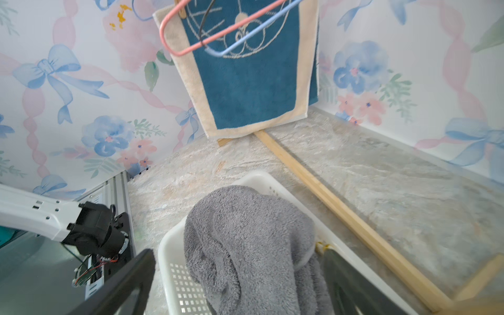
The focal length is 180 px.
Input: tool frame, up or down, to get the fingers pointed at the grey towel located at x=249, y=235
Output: Down
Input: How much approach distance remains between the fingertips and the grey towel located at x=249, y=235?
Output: 107mm
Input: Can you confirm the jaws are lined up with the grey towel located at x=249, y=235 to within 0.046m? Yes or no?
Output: No
